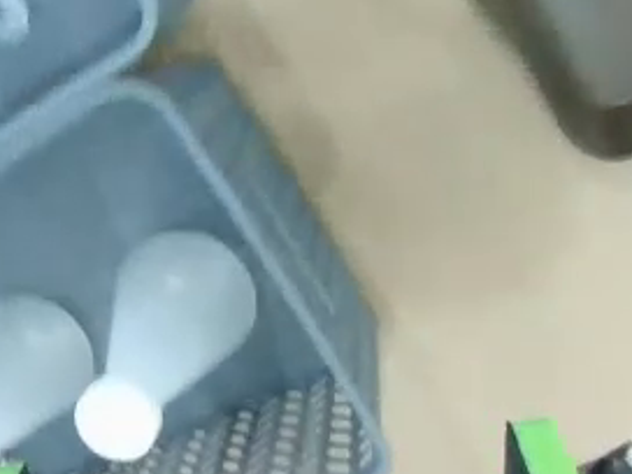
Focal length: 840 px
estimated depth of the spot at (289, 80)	447 mm
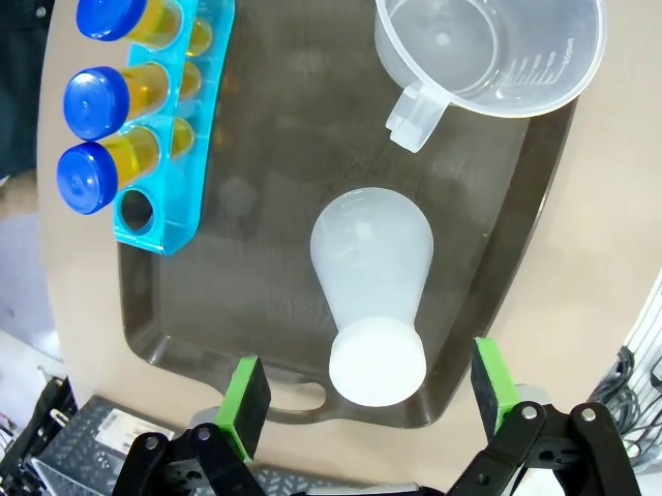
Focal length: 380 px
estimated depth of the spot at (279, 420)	302 mm
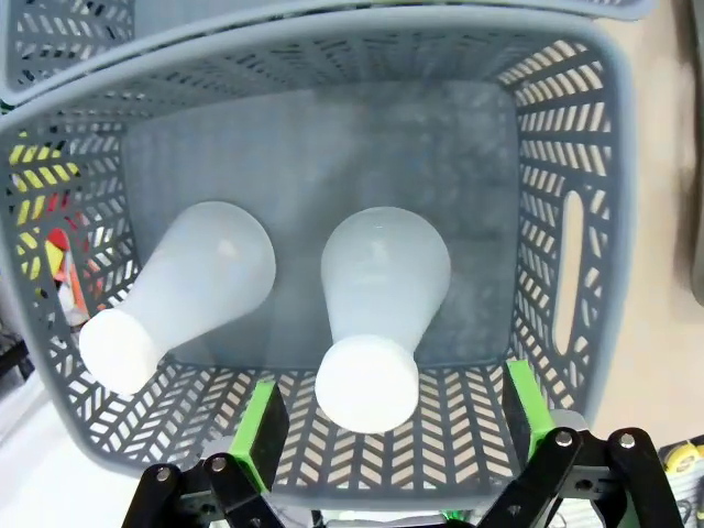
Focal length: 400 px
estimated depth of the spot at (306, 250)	270 mm
